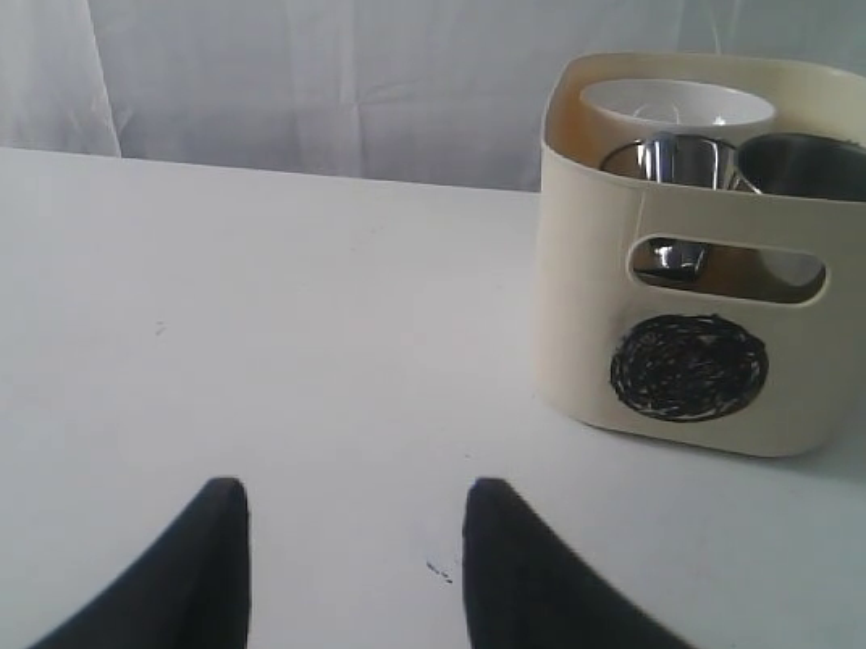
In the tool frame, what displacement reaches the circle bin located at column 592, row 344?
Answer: right by 119mm / down by 76mm / forward by 263mm
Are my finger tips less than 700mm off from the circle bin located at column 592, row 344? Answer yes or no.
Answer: yes
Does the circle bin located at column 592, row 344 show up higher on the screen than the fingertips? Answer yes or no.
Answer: yes
